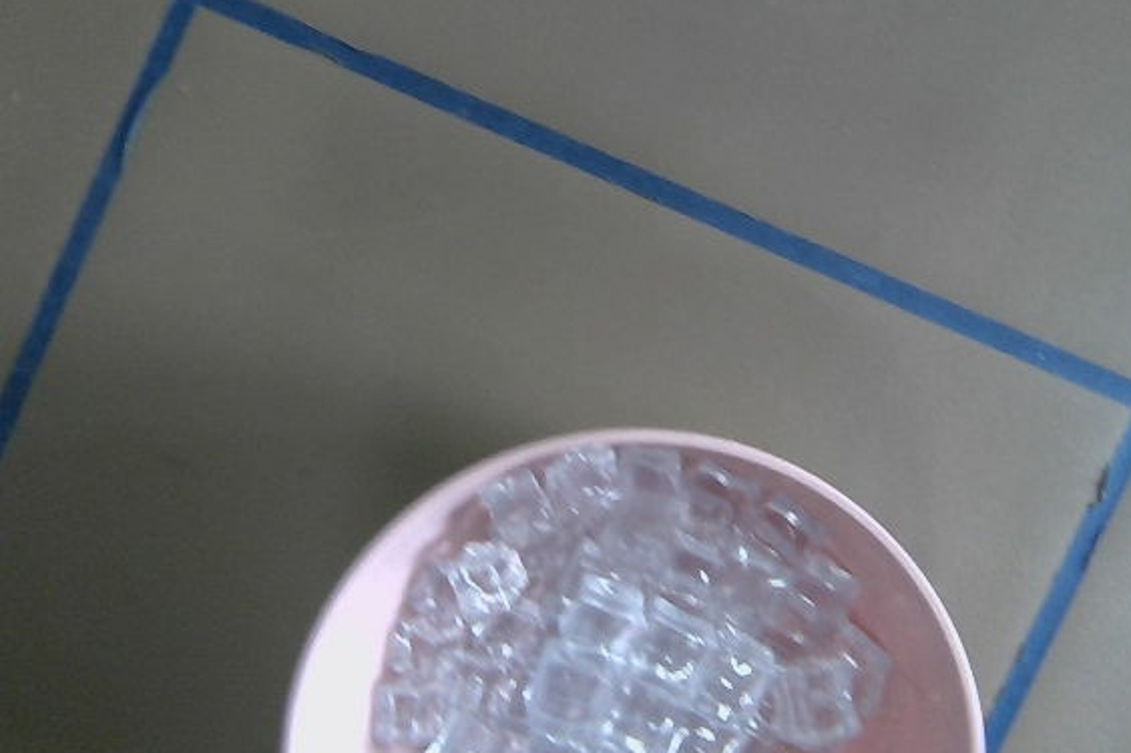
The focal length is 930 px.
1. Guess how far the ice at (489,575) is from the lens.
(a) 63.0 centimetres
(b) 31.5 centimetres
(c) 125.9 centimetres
(b)
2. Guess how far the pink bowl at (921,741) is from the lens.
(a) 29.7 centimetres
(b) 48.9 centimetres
(a)
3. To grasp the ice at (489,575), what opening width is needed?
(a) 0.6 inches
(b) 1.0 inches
(b)
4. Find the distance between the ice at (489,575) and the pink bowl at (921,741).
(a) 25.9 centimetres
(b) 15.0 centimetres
(b)
